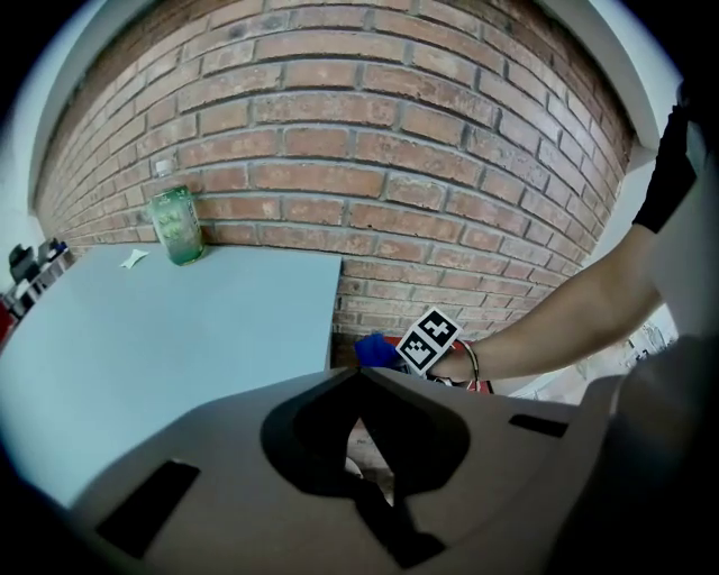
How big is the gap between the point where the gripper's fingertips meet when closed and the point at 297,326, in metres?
0.132

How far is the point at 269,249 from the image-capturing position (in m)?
0.339

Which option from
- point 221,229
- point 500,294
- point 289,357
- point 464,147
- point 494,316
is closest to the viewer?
point 289,357

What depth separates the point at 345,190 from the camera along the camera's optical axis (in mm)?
276

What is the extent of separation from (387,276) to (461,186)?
24.5 centimetres

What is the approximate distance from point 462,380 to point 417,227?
11.71 inches

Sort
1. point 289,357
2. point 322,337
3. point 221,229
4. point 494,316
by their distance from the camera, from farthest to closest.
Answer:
point 494,316
point 221,229
point 322,337
point 289,357

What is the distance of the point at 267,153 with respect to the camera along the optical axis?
0.227 meters

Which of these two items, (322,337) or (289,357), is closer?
(289,357)

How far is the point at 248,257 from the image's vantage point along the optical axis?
30.9 cm

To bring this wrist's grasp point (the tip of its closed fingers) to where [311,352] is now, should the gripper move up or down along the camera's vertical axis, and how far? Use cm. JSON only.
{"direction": "down", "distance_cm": 2.3}

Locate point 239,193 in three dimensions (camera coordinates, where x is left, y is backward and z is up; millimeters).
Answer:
(233, -266, 181)

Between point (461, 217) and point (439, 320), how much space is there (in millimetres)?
214

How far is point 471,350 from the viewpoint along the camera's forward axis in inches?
9.08

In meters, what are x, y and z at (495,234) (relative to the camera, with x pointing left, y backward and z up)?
(-0.312, -0.320, 0.120)

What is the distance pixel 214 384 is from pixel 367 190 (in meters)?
0.357

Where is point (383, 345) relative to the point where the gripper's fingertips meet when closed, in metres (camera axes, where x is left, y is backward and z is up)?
(-0.051, -0.296, -0.094)

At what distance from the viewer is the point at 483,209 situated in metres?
0.288

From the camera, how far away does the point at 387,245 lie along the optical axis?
34.4cm

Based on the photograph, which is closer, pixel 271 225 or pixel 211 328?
pixel 211 328

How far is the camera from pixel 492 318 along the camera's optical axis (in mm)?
510

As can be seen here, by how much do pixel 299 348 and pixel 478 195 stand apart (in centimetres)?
40.3

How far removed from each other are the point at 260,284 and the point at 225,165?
243 millimetres

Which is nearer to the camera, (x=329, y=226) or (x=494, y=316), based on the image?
(x=329, y=226)

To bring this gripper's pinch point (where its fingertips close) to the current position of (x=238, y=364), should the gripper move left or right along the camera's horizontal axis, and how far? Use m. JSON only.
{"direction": "left", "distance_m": 0.146}

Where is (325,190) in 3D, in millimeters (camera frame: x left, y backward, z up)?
(62, -276, 171)

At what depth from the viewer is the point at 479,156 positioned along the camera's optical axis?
0.740ft
